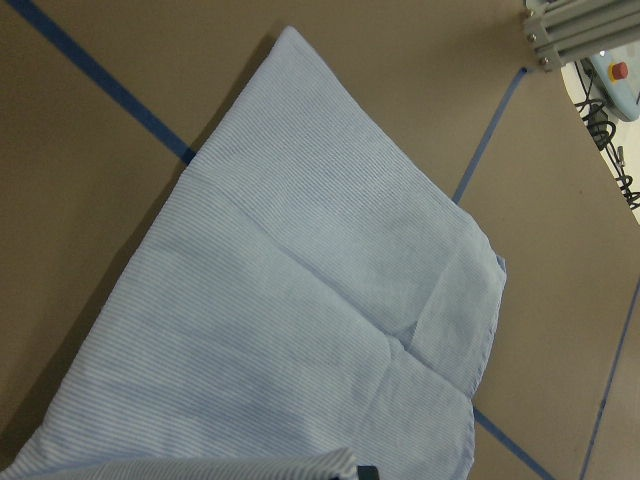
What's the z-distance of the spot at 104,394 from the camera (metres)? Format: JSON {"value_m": 0.261}
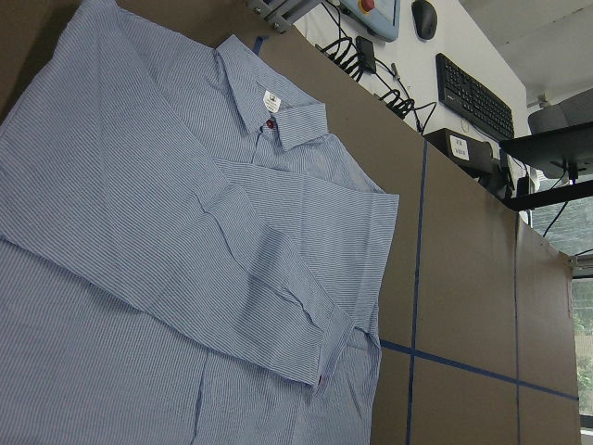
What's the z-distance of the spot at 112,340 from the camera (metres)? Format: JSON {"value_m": 0.386}
